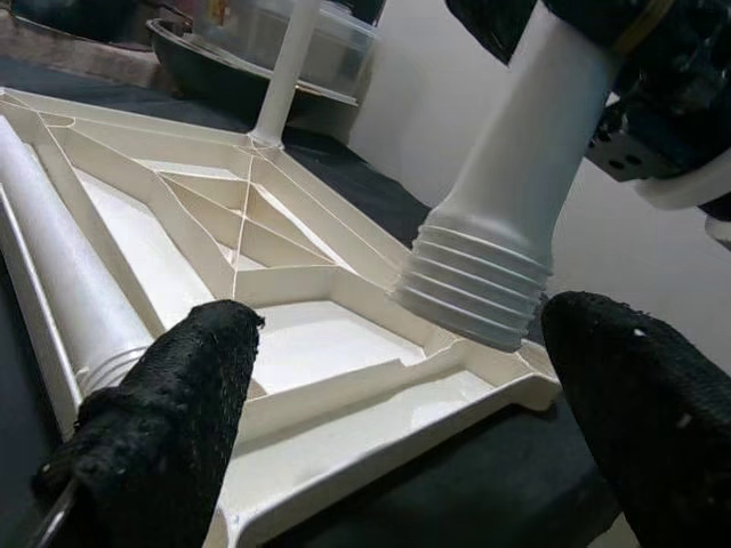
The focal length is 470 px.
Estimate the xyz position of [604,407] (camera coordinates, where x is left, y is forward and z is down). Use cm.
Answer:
(-4.0, 7.9, 2.3)

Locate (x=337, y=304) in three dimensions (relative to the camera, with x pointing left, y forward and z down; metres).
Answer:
(0.031, 0.405, 0.029)

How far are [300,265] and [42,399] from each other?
225 mm

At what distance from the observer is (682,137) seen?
0.598ft

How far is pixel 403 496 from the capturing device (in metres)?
0.247

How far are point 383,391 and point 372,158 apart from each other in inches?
28.58

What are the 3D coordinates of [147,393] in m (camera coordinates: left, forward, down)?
(0.029, 0.060, 0.016)

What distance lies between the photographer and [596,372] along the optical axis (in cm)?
8.1

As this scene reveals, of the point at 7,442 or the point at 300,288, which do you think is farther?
the point at 300,288

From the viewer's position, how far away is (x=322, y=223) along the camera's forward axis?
52.4 centimetres

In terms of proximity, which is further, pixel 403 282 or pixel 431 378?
pixel 431 378

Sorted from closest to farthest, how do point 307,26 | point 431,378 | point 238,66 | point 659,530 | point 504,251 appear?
point 659,530
point 504,251
point 431,378
point 307,26
point 238,66

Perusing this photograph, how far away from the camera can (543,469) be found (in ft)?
1.058

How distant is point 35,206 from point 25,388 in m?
0.134

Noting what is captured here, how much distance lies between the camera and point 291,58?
24.53 inches

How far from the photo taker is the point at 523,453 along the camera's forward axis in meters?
0.326

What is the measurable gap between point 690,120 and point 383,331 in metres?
0.269

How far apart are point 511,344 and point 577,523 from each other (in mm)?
215

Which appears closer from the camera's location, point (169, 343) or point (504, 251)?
point (169, 343)

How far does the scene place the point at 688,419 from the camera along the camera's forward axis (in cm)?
6.1

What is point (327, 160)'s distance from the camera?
33.31 inches

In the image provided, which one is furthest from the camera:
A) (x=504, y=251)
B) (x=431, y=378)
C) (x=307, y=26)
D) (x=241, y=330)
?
(x=307, y=26)

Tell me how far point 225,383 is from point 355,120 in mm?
975
